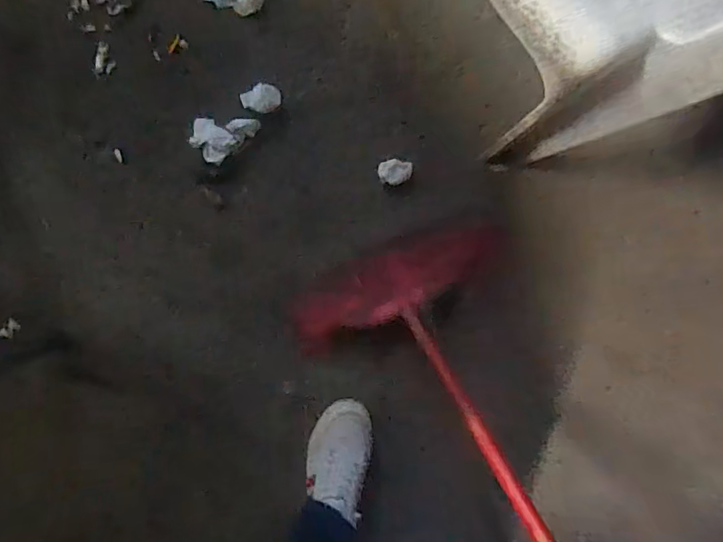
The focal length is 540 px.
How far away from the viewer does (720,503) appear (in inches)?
39.71

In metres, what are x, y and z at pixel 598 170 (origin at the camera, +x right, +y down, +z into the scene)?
(0.380, -0.170, 0.974)

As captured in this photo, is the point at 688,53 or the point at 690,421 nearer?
the point at 688,53

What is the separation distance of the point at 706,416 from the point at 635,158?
450mm

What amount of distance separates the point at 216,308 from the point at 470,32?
2.150 ft

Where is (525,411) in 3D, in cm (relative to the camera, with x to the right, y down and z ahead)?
(27.0, 24.2, 100.6)

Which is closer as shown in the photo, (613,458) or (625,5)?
(625,5)

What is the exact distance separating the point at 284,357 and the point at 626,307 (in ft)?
1.957

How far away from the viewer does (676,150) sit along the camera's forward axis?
965mm

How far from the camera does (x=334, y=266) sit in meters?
0.994

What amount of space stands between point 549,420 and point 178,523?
68.4 cm

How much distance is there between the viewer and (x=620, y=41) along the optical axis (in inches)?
20.69

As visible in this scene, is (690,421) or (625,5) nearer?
(625,5)

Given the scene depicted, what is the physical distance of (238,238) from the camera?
37.90 inches

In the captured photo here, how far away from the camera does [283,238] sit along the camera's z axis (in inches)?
38.41

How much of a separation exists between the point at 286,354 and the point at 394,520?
360 mm

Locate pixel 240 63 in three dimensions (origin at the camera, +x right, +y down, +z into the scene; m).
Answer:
(-0.224, -0.376, 0.932)

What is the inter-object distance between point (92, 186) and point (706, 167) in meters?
1.030

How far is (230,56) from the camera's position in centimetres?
92.6

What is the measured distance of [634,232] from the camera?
1.002 meters

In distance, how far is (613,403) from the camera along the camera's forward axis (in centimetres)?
101.5
